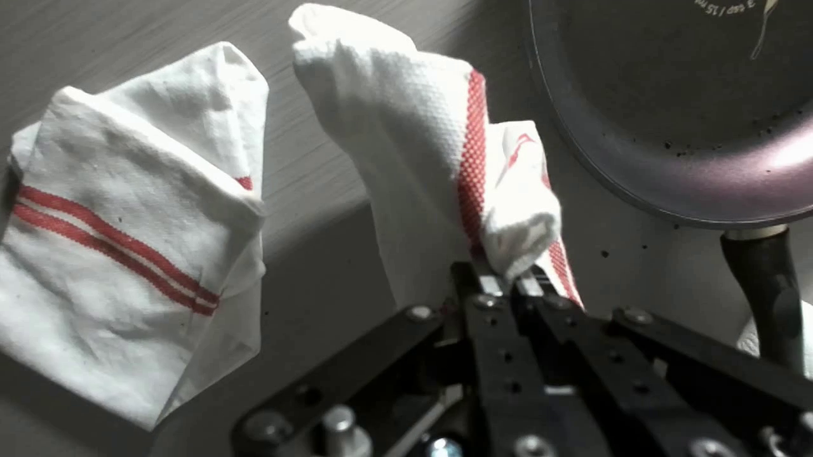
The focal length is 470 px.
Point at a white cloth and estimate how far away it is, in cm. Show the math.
Location: (131, 249)
Edge pixels: (129, 420), (135, 78)
Span in the image = sqrt((135 - 129)^2 + (420 - 78)^2) = 342 px
Real span: about 24.3 cm
Depth = focal length * real span / span in the image = 470 * 24.3 / 342 = 33.4 cm
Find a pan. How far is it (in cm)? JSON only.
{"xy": [673, 78], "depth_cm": 31.0}
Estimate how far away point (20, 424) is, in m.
0.37
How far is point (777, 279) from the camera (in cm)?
31.0
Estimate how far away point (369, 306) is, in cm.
35.4
